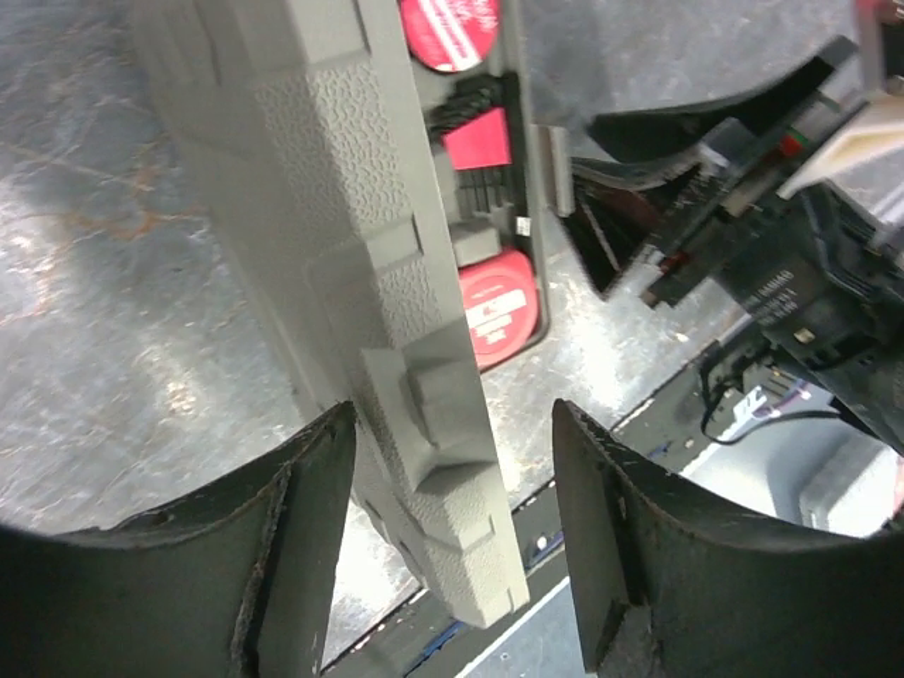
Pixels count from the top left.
(1) Along the approach vector, what's the offset from the TCP to the round red tape measure near (449, 34)? No need to be exact. Spell it out.
Solution: one hundred fifty-six millimetres
(2) pointing line of jaws within 20 millimetres of the round red tape measure near (449, 34)
Yes or no?
Solution: no
